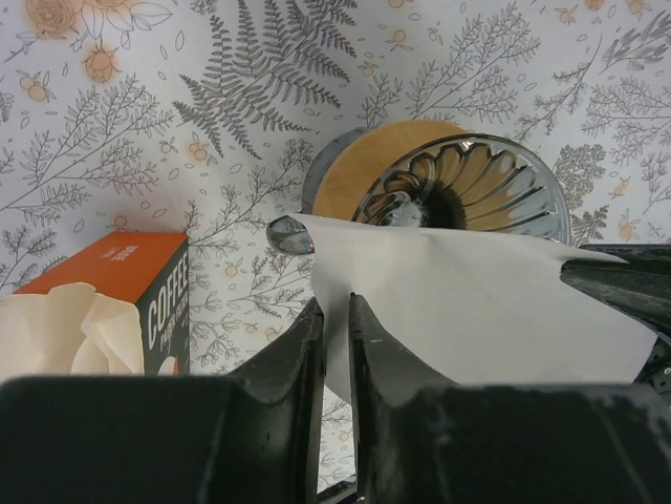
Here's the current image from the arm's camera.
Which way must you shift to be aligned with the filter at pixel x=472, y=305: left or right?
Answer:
right
